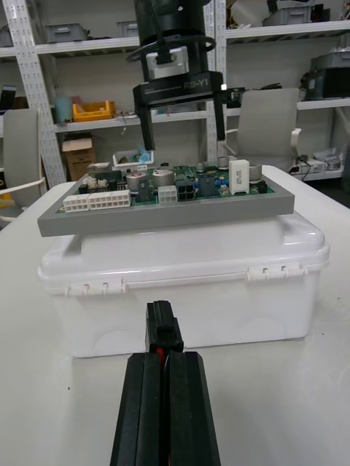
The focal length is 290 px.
<question>How wide is the white block near (238, 172), so I know how far to open the claw?
A: 0.015 m B: 0.032 m</question>
<answer>A</answer>
<question>Please estimate the real-world length of the white block near (238, 172), taking its longest visible dimension.
A: 0.024 m B: 0.038 m</question>
<answer>A</answer>
<question>Along the viewing direction, how far away is the white block near (238, 172)?
A: 0.337 m B: 0.215 m</question>
<answer>B</answer>
